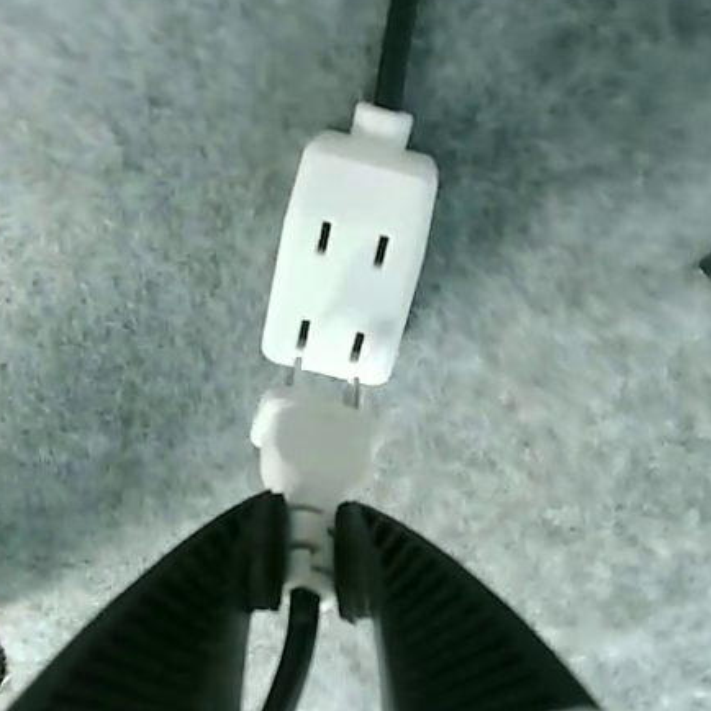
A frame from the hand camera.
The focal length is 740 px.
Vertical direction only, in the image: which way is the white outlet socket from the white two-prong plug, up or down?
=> Up.
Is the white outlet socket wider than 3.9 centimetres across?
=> No.
